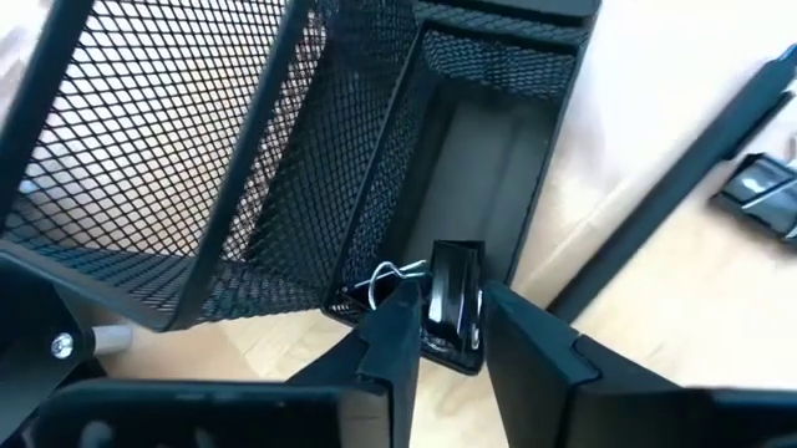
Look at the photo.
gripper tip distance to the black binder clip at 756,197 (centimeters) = 11.5
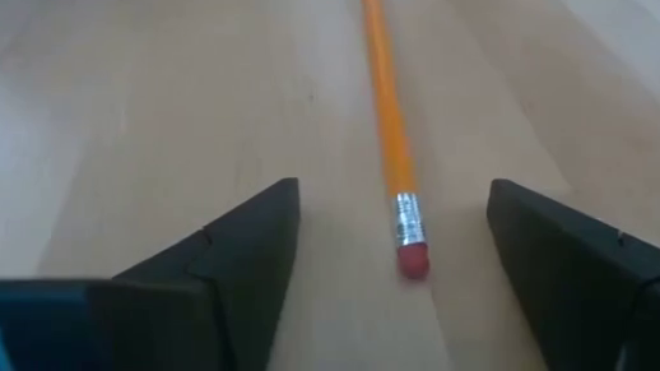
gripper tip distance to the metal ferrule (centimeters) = 0.6
